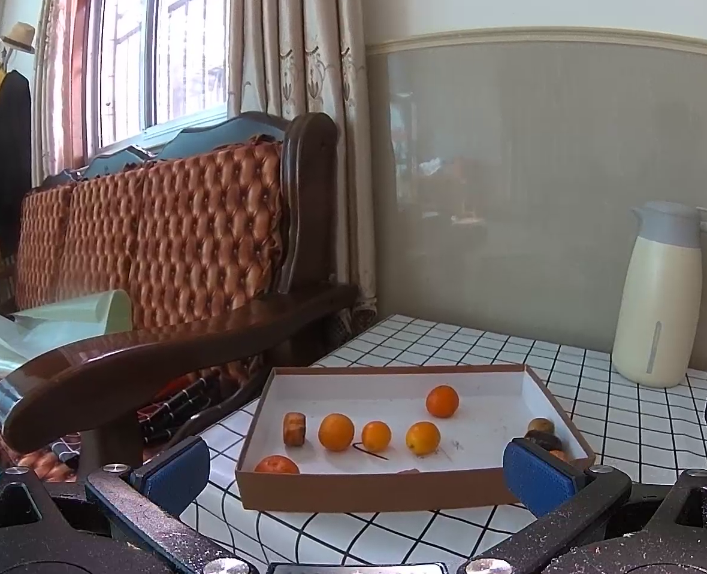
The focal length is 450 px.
The estimated distance from the wooden sofa at [149, 254] to the cream thermos jug at [658, 302] is 1025 millimeters.
The camera depth at the spot at [247, 375] is 796 millimeters.
From the camera's viewpoint, the farther of the wooden sofa at [149, 254] and the cream thermos jug at [658, 302] is the wooden sofa.
From the lens, the shallow brown cardboard box at [371, 492] is about 353 millimeters away.
Between the spot at [210, 107] and the spot at [192, 141], the more distant from the lens is the spot at [210, 107].
Looking at the spot at [295, 542] and the spot at [531, 66], the one further back is the spot at [531, 66].
The spot at [72, 50] has a depth from the camera of 1510 millimeters.
In this image, the depth of the spot at [136, 521] is roughly 67 millimeters.
